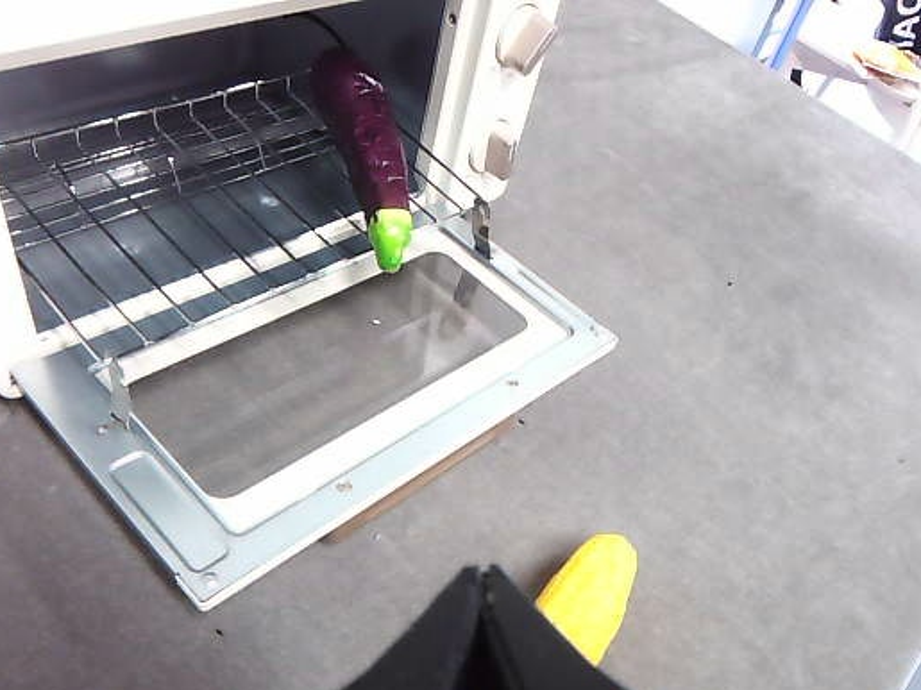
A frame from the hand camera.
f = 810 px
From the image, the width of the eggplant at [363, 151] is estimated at 33 mm.
